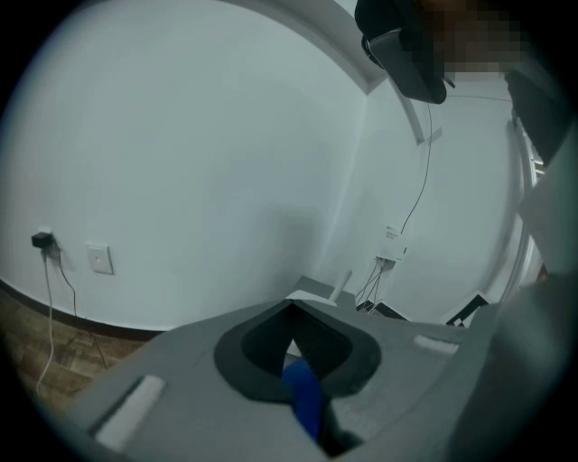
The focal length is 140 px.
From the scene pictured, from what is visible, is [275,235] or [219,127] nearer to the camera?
[219,127]

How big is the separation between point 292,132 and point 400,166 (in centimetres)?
71.6

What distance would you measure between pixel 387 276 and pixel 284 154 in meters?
1.11

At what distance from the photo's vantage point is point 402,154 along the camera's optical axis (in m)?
0.63

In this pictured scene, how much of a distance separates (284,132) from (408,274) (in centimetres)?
126.5

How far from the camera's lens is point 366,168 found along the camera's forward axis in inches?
21.09

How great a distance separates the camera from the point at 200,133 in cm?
26.9

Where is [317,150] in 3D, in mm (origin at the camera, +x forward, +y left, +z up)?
(459, -105, 303)

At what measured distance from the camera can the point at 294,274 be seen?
58.7cm

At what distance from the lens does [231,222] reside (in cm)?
38.8

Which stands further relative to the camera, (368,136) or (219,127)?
(368,136)

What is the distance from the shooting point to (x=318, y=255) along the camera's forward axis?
0.64 metres

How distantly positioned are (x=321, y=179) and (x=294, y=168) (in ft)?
0.43

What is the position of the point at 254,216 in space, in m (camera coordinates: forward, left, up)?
(0.420, 0.110, 0.048)

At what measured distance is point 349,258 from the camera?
0.64m

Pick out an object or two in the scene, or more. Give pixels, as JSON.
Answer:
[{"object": "thin blue strip", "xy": [306, 401]}, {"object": "wall socket", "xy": [99, 260]}]

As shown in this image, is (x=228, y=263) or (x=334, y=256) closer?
(x=228, y=263)

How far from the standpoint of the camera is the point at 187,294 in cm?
36.4
